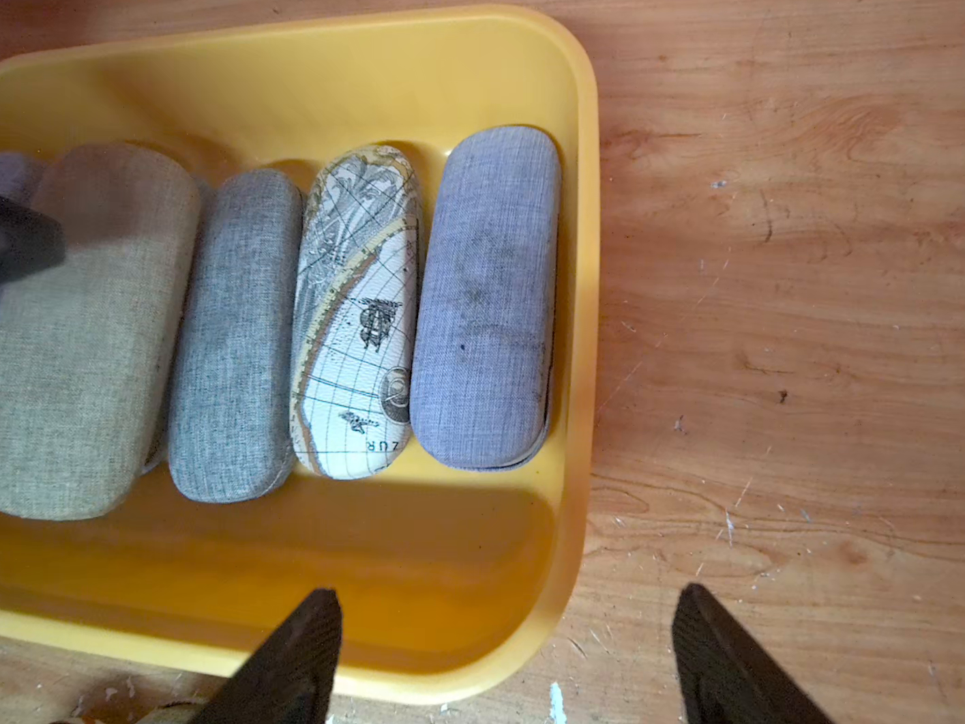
Q: lateral offset of the yellow tray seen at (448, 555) from the end effector's fingertips.
Left 3.0 cm
Question for the scene: gripper goes 3.7 cm ahead in its facing direction — is the yellow tray still beyond it? Write 1 for yes and 0 for no.
1
